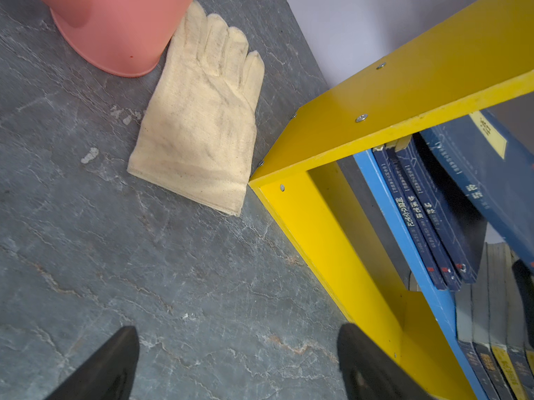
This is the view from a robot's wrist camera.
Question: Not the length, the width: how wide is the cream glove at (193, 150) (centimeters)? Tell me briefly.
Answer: About 13.1 cm across.

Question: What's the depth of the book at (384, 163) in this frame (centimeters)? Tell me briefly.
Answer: Maybe 20.8 cm.

